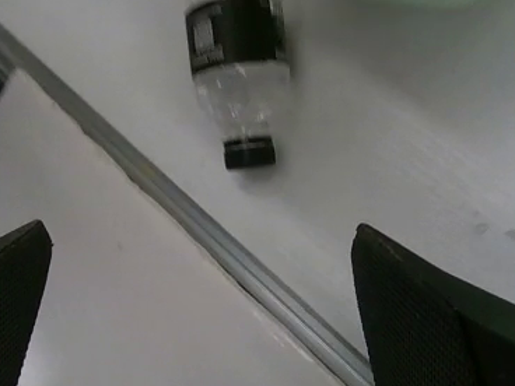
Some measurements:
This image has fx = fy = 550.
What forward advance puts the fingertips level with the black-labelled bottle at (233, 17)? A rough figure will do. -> 19 cm
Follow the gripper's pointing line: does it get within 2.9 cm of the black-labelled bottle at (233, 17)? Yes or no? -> no
